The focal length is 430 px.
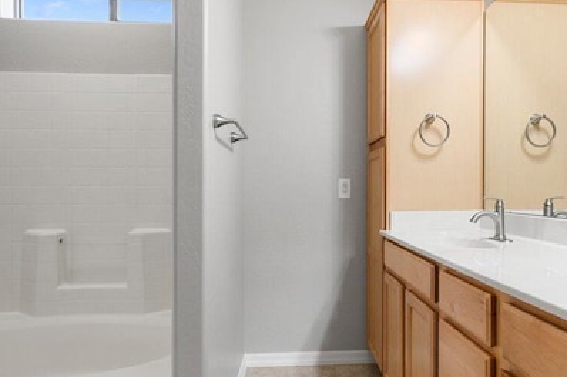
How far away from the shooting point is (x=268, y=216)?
254cm

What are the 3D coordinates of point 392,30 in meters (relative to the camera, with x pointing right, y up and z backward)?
(0.54, 0.77, -2.14)

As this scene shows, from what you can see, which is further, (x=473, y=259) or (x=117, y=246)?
(x=117, y=246)

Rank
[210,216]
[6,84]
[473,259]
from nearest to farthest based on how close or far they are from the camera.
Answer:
[473,259] → [210,216] → [6,84]

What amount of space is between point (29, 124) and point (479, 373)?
2.35 m

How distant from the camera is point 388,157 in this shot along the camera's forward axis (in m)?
2.09

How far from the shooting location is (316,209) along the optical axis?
8.33 ft

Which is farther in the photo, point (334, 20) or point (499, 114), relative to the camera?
point (334, 20)

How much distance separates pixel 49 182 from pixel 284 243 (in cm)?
127

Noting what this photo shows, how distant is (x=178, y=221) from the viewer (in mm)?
1344

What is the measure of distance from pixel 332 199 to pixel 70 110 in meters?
1.47

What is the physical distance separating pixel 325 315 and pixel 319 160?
933 millimetres

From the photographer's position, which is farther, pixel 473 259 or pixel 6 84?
pixel 6 84

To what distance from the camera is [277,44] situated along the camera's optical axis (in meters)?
2.59

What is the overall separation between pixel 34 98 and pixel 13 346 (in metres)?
1.23

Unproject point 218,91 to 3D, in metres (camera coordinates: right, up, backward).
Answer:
(-0.23, 0.35, -1.66)

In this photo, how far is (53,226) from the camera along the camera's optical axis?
2287 millimetres

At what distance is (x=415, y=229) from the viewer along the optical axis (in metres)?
2.06

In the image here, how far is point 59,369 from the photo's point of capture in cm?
210

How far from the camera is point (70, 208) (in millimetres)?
2297

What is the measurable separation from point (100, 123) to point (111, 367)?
48.8 inches

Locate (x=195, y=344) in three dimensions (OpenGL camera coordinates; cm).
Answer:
(-27, -49, -131)

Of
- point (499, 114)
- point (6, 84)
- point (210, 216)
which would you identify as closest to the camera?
point (210, 216)
